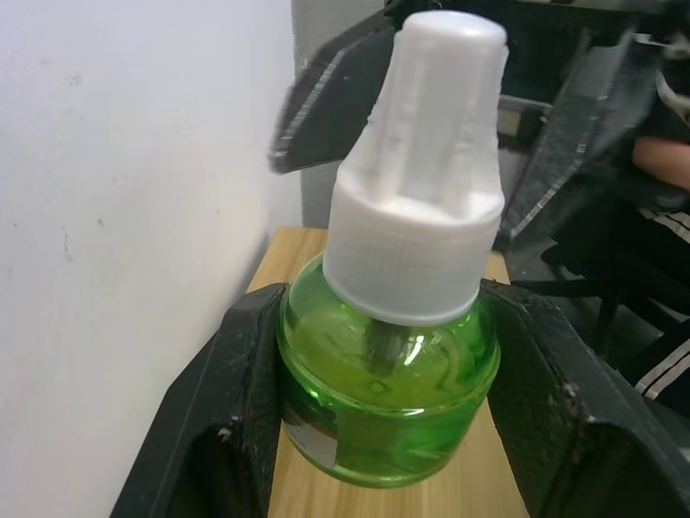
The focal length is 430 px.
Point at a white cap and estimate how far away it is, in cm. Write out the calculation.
Position in the image: (417, 205)
Edges: (352, 150), (499, 185)
Apparent size = sqrt((499 - 352)^2 + (185 - 150)^2) = 151 px
True size ≈ 2.2 cm
Distance from the camera = focal length * true size / apparent size = 430 * 2.2 / 151 = 6.3 cm
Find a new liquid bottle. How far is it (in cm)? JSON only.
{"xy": [386, 337], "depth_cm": 6.7}
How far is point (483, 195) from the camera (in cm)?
6.1
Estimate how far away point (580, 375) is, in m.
0.061
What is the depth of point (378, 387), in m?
0.067
